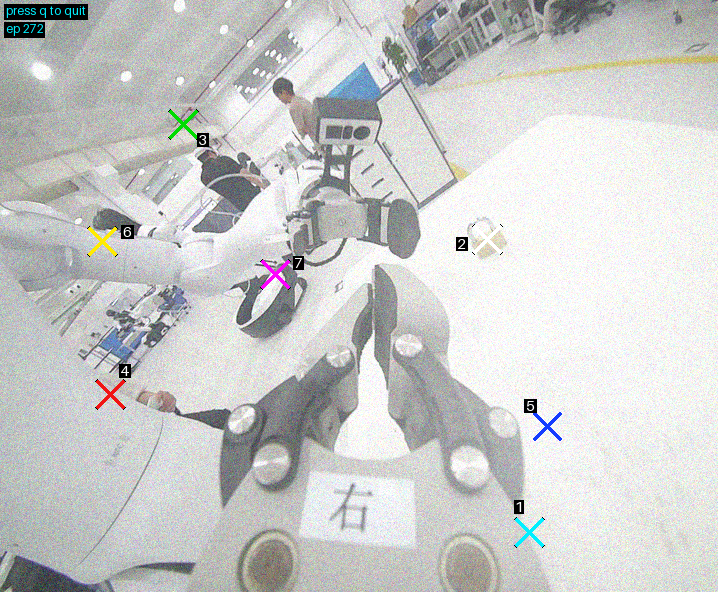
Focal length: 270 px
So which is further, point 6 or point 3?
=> point 3
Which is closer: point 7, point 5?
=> point 5
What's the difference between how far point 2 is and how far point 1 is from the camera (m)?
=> 0.212 m
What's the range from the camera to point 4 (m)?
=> 0.336 m
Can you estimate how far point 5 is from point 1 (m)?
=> 0.080 m
